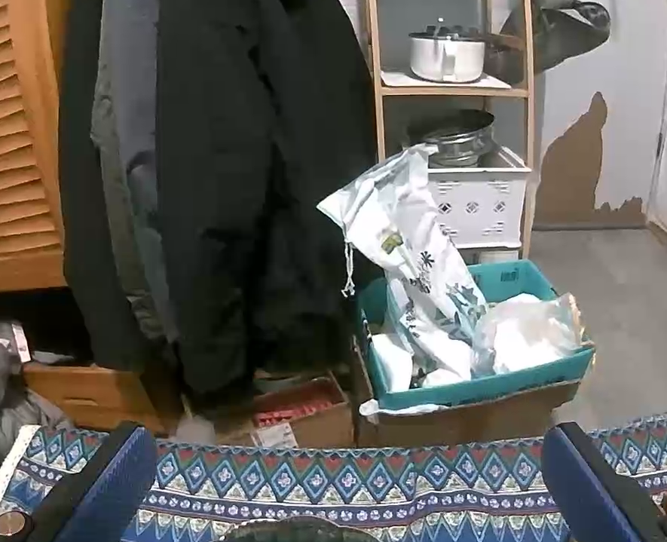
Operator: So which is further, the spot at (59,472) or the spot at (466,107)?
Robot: the spot at (466,107)
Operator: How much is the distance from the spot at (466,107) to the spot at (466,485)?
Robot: about 87.0 centimeters
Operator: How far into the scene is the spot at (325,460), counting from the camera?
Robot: about 49.3 centimeters
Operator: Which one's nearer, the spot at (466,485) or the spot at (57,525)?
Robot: the spot at (57,525)
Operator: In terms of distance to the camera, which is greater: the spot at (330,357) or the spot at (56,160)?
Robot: the spot at (330,357)
